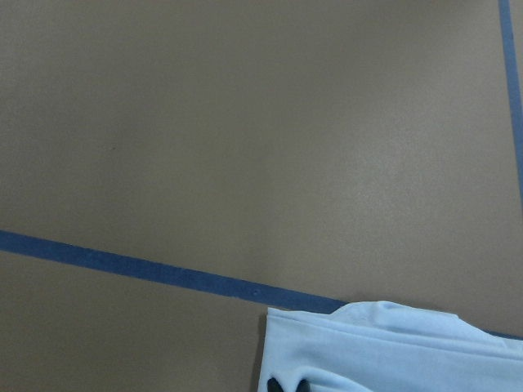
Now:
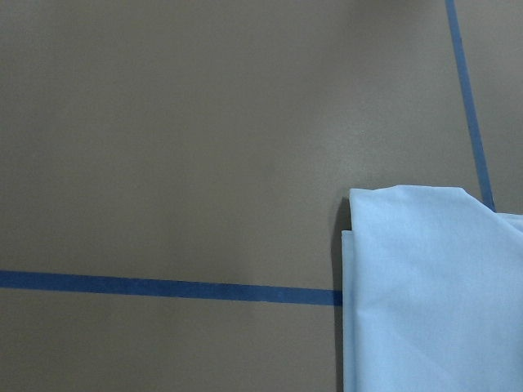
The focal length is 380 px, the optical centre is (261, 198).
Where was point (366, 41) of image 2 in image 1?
[399, 23]
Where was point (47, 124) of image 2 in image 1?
[30, 72]
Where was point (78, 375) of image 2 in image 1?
[2, 347]
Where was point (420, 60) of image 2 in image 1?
[461, 49]
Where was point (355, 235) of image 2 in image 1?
moved
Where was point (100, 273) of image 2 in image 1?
[51, 236]
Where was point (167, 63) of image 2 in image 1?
[171, 24]
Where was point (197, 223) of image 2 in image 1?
[171, 195]
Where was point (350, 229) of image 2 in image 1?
moved
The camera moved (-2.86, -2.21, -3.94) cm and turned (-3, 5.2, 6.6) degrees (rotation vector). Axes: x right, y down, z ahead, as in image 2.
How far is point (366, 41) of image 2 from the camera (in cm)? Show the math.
Same point in image 1: (399, 23)
Lens distortion: small
With the camera's turn undone = (399, 23) rotated by (3, -5.2, -6.6) degrees = (342, -10)
Parallax in y = -10 − 41 = -51 px
Pixels from centre = -10 − 198 = -208 px
Depth = (focal length × move down − pixels from centre × move ahead) / parallax = (380 × (-2.21) − (-208) × (-3.94)) / (-51) = (-839.8 − 819.52) / (-51) = -1659.32 / (-51) = 32.5 cm
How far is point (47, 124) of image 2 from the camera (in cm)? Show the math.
Same point in image 1: (30, 72)
Lens distortion: small
With the camera's turn undone = (30, 72) rotated by (3, -5.2, -6.6) degrees = (-41, 72)
Parallax in x = -41 − 47 = -88 px
Pixels from centre = -41 − 261 = -302 px
Depth = (focal length × move right − pixels from centre × move ahead) / parallax = (380 × (-2.86) − (-302) × (-3.94)) / (-88) = (-1086.8 − 1189.88) / (-88) = -2276.68 / (-88) = 25.9 cm
